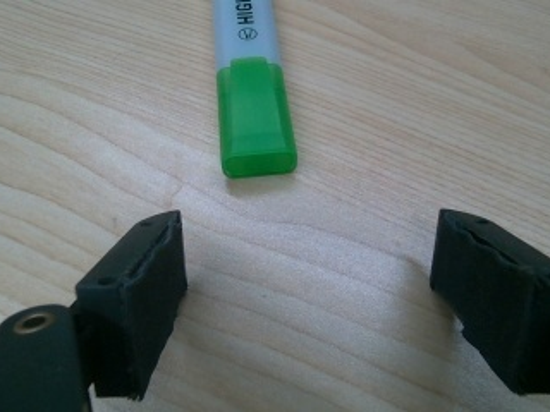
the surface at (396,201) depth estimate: 12.3 centimeters.
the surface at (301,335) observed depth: 10.3 centimeters.
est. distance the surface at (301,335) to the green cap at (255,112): 7.0 centimeters.
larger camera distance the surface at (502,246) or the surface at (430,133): The surface at (430,133).
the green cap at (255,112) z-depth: 12.2 centimeters.
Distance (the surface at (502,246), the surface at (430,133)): 7.6 centimeters.
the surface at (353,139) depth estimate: 13.5 centimeters.
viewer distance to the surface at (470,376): 9.8 centimeters.
